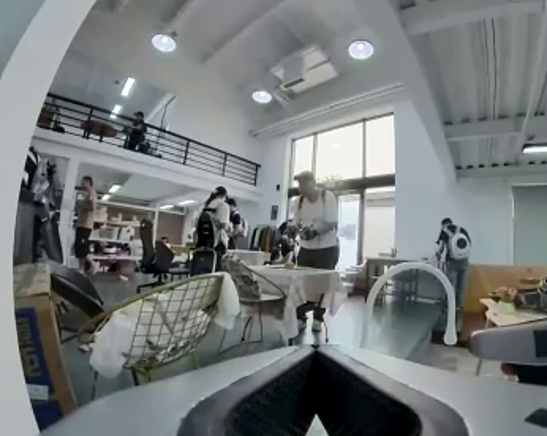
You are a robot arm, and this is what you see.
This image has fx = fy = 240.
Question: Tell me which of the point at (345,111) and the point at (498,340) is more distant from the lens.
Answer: the point at (345,111)

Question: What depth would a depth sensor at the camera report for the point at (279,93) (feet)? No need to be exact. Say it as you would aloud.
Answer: twenty feet

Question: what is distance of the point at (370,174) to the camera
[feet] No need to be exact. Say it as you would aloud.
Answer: eighteen feet

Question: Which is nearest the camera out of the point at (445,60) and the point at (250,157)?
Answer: the point at (445,60)

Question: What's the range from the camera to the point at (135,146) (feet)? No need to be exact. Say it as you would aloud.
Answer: seventeen feet

